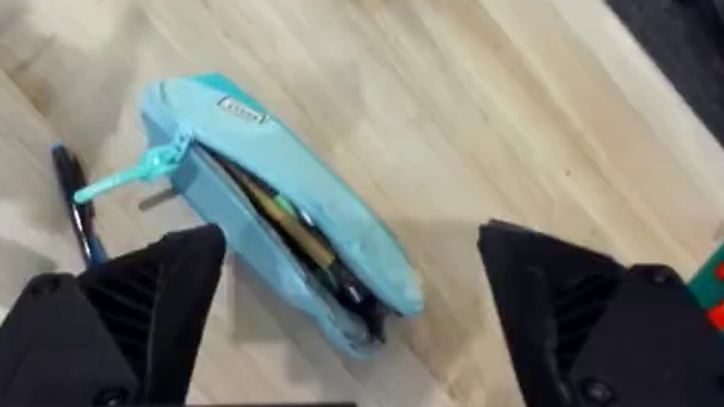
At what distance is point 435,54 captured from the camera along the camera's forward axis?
1.483ft

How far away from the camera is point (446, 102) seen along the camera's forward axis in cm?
45.2

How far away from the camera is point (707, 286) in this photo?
1.556 ft

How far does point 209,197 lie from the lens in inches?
14.29

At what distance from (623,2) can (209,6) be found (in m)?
1.31

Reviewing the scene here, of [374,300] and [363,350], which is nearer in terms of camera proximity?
[363,350]

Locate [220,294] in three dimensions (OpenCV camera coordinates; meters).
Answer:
(-0.106, 0.068, 0.418)

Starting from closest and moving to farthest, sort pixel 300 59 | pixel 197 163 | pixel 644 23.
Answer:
pixel 197 163, pixel 300 59, pixel 644 23

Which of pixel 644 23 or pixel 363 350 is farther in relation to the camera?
pixel 644 23

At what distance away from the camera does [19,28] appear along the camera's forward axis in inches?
15.95

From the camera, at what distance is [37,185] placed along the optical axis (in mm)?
402

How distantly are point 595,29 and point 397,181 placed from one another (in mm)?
213

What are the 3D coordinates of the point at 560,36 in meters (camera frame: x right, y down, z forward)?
(0.164, -0.139, 0.468)

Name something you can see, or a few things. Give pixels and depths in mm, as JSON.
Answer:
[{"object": "bag", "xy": [234, 169], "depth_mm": 342}]

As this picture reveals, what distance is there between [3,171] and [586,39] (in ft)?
1.53

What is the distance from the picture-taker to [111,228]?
40.9cm

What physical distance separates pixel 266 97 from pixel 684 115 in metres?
0.35

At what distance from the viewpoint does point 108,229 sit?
1.339 ft
